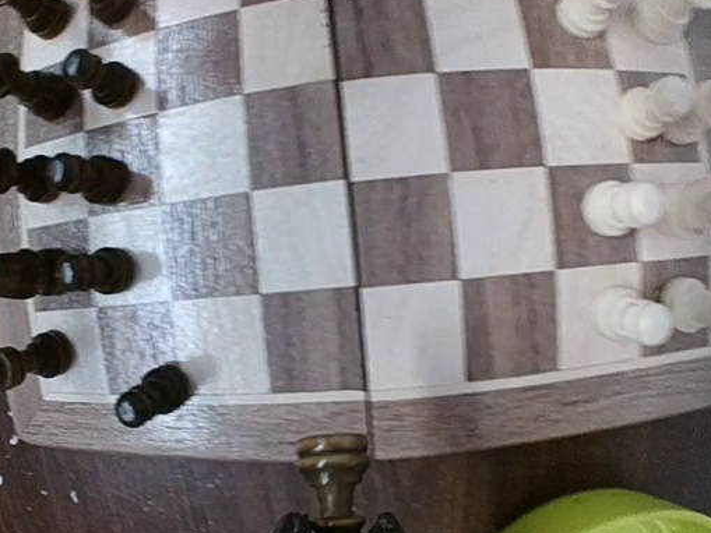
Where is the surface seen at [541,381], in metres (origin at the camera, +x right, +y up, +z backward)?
(0.056, -0.034, -0.134)

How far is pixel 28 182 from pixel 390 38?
0.404 ft

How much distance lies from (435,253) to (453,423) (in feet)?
0.17

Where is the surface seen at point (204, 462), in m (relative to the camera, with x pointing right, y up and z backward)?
(-0.059, -0.077, -0.169)

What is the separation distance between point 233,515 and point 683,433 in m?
0.19

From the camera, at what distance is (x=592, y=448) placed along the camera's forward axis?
0.16m

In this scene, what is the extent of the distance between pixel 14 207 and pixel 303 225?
0.368 feet

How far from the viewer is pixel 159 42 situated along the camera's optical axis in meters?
0.14

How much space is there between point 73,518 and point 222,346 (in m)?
0.14

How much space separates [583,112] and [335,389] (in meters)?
0.11

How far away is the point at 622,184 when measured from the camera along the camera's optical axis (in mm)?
118

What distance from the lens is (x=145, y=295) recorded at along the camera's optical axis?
141 millimetres

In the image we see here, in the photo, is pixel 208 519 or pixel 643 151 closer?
pixel 643 151

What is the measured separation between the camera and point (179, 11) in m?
0.14

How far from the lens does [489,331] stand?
134 mm

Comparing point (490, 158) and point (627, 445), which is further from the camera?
point (627, 445)

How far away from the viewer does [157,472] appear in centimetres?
17.1

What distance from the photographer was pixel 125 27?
0.451 feet

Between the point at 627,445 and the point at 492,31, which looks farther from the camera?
the point at 627,445

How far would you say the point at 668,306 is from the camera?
0.414 feet

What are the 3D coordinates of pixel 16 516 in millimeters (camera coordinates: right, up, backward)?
(-177, -131, -179)
